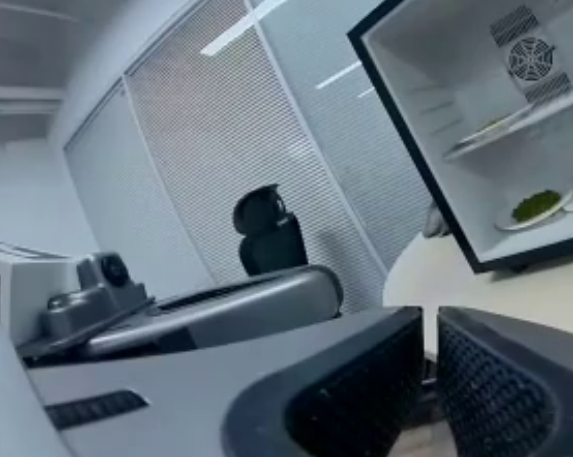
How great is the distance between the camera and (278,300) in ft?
0.438

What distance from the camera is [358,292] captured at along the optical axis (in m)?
1.790

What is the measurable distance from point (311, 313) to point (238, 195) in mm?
1886

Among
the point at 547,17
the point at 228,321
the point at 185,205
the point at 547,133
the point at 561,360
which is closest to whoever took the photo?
the point at 561,360

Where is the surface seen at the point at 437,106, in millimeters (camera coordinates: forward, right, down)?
(477, 255, -214)

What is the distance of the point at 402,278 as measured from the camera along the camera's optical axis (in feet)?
2.395

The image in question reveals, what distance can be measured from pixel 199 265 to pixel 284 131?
45.06 inches

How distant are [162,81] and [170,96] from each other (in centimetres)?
13.2

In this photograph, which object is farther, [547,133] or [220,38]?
[220,38]

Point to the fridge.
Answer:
(551,114)

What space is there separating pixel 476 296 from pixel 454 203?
165 millimetres

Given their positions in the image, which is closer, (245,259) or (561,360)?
(561,360)

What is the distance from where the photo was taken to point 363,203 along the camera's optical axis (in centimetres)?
160.0

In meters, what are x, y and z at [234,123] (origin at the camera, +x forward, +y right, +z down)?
(1.857, -0.323, -0.593)

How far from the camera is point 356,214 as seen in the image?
1.639 m

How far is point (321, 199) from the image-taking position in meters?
1.715

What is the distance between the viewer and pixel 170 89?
2.057 metres

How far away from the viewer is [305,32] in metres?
1.487
